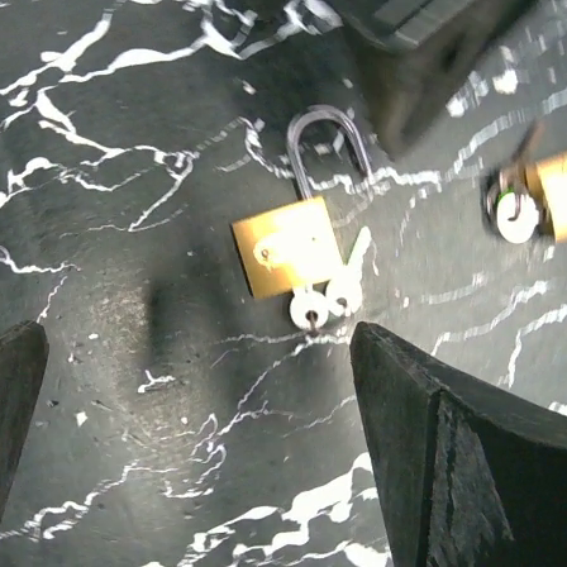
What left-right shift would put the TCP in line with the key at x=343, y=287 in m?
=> 0.056 m right
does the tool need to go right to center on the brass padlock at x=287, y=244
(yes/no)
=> Yes
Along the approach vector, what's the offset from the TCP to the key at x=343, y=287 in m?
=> 0.052 m
